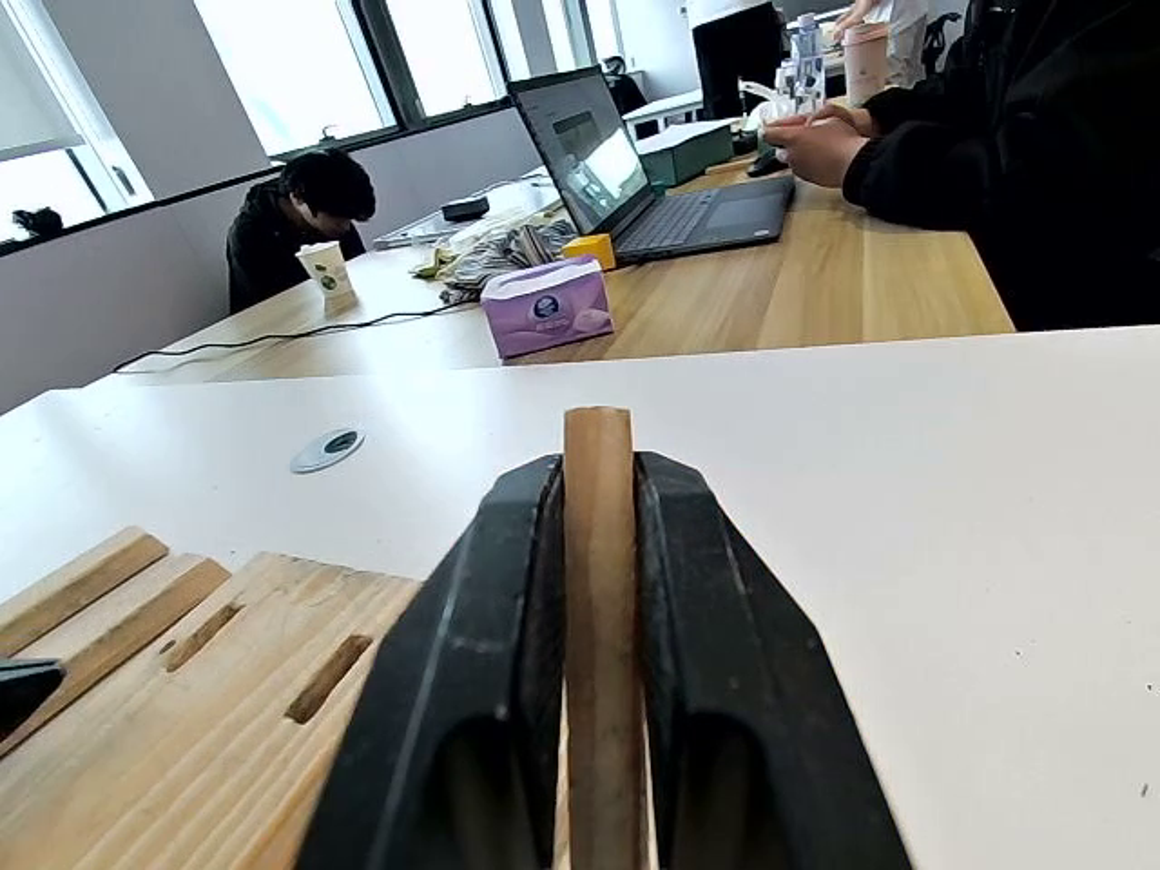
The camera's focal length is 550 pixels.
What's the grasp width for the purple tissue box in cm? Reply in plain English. 11.7 centimetres
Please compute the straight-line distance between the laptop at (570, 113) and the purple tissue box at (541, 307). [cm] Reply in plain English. roughly 45.0 centimetres
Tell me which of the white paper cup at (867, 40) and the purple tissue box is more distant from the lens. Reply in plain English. I'd go with the white paper cup.
